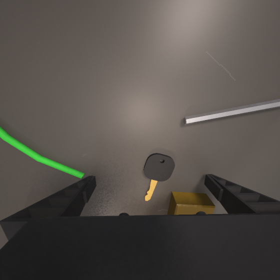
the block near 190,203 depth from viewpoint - 3.8 inches
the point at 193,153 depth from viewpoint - 3.8 inches
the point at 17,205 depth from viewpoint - 4.4 inches
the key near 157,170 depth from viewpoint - 3.9 inches
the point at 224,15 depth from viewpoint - 2.7 inches
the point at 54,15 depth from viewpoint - 2.7 inches
